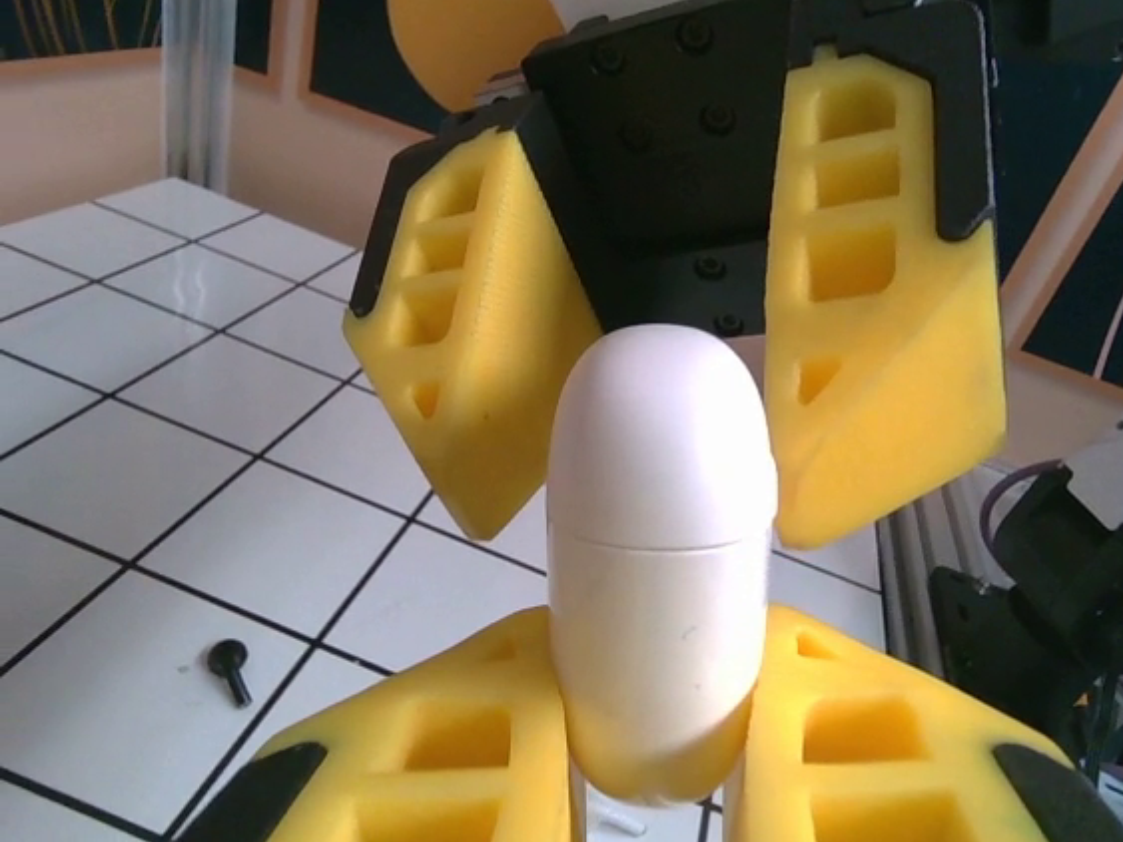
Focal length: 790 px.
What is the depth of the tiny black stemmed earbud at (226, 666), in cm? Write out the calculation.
Real size: about 2.4 cm
Edge pixels: (223, 639), (230, 695)
Size in the image = sqrt((230 - 223)^2 + (695 - 639)^2) = 56 px
Depth = focal length * real size / size in the image = 790 * 2.4 / 56 = 33.9 cm
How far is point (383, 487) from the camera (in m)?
0.478
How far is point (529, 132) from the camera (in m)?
0.134
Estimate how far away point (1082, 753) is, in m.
0.450
